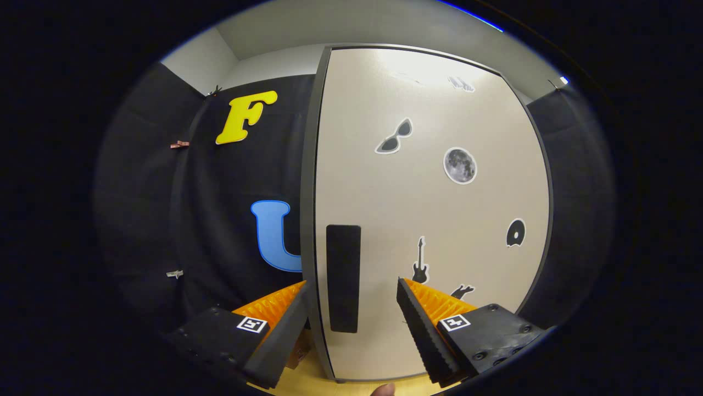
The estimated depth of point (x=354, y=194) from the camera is 180 millimeters.
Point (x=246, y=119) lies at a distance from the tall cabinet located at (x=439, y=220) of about 721 millimeters.
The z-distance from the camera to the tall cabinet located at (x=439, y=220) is 175 millimeters.
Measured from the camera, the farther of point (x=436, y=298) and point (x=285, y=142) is point (x=285, y=142).
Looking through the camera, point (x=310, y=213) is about 177 millimeters away.
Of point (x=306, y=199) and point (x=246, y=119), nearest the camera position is point (x=306, y=199).
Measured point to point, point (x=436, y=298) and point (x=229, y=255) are 700 millimeters apart.
